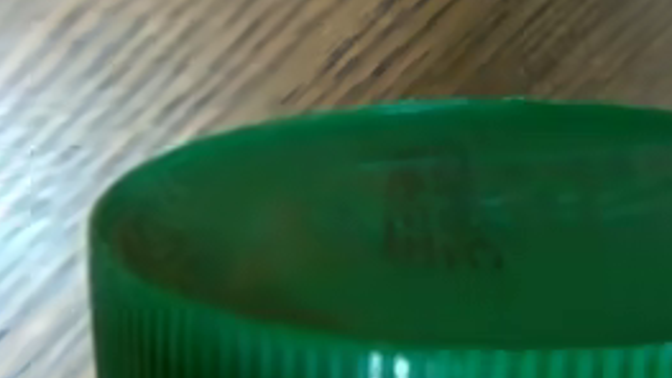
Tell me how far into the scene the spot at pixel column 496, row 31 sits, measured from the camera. 11.8 cm
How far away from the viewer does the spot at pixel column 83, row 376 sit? 13.6 cm
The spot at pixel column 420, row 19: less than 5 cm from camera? No
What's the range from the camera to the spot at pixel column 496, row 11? 11.7 cm
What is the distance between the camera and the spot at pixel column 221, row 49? 11.9 cm
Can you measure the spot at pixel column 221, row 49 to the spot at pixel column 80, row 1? 1.8 cm
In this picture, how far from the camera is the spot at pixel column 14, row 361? 13.6 cm
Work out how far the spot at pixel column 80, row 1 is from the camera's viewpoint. 11.7 cm
